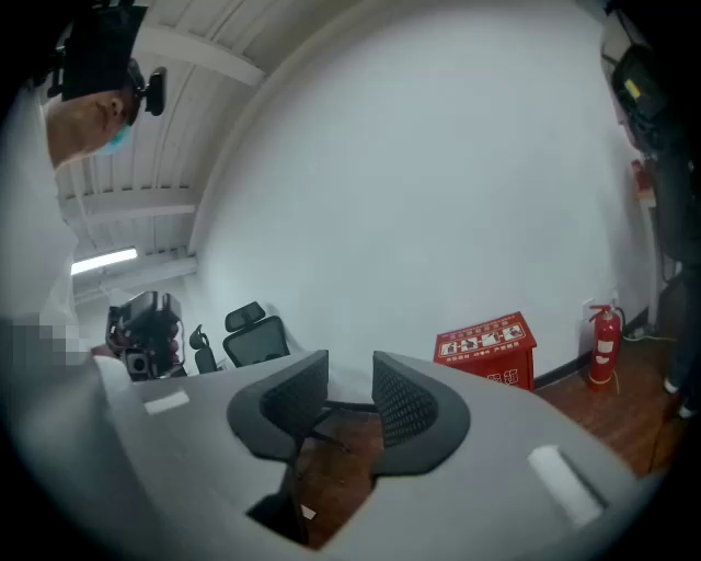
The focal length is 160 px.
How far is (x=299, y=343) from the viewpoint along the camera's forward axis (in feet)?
2.94

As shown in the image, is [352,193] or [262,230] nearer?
[352,193]

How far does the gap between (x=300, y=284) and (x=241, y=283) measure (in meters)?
0.56

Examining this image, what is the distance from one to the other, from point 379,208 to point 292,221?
0.43 m

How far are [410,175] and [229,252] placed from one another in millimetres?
1235

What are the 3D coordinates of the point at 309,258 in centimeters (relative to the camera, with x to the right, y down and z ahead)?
(-19.9, -8.8, 76.3)

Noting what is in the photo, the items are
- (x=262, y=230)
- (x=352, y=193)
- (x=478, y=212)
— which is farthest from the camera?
(x=262, y=230)

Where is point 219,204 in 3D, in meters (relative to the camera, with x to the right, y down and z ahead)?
(-1.024, -0.562, 1.023)

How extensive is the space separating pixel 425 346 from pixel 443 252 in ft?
1.26

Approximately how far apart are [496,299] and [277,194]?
107.7 cm

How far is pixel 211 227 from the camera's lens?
3.665 feet

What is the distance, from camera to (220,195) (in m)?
1.00

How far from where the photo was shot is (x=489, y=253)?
1.494 feet

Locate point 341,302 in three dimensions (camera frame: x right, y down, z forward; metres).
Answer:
(-0.047, 0.118, 0.738)

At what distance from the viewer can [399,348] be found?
667mm

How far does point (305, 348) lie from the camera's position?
0.89 m

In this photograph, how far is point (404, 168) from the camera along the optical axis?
1.731ft

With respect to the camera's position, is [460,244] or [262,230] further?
[262,230]

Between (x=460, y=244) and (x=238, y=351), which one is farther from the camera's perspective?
(x=238, y=351)

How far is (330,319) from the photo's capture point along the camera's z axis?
0.78 meters

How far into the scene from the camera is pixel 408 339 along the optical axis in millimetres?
646

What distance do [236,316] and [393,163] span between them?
1112 mm

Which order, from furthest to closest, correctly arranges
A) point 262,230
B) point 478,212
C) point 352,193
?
point 262,230, point 352,193, point 478,212
